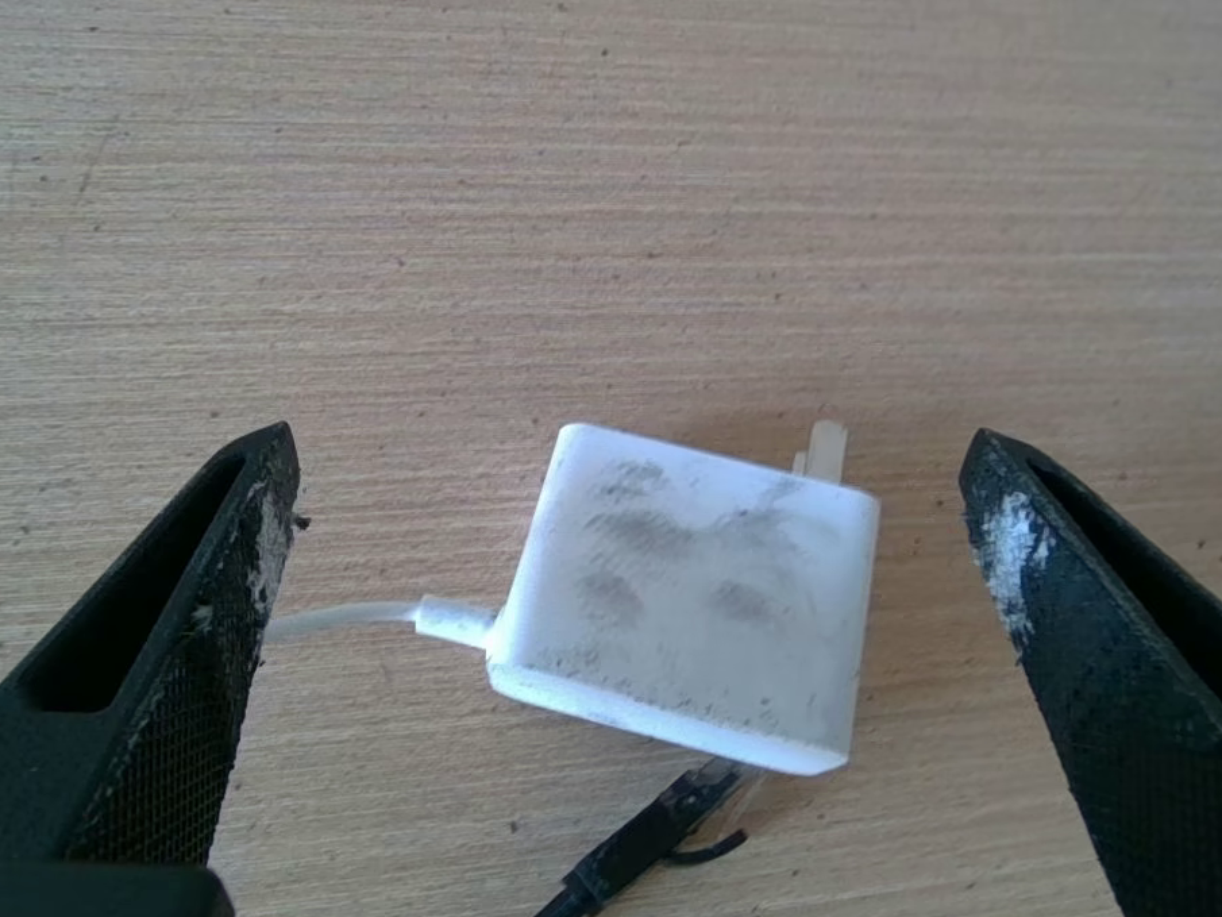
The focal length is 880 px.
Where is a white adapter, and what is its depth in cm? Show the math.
Location: (674, 632)
Opposite edges: (520, 560), (866, 605)
Size in pixels = √((866 - 520)² + (605 - 560)²) = 349 px
Actual size ≈ 5.8 cm
Depth = focal length × actual size / size in pixels = 880 × 5.8 / 349 = 14.6 cm
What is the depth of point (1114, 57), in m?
0.248
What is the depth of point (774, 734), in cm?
13.7
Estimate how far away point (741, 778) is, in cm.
16.9
